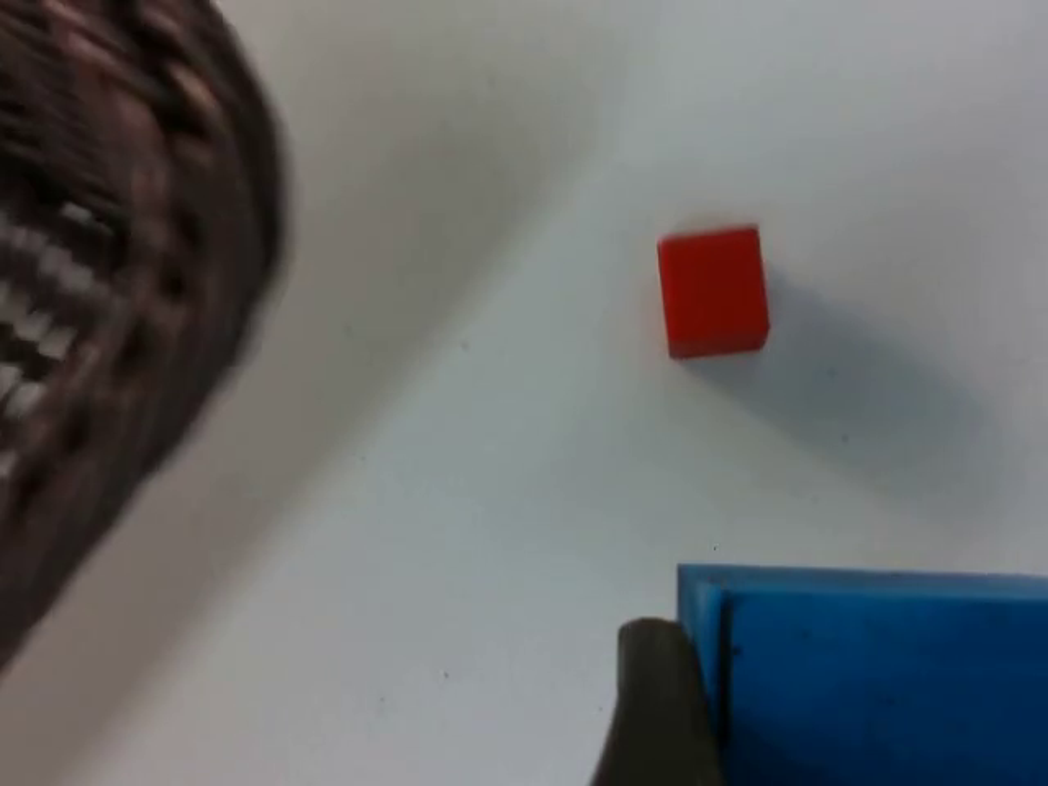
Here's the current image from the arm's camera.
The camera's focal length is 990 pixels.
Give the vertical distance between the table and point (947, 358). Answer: 0.0 cm.
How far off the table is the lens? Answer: 30.5 cm.
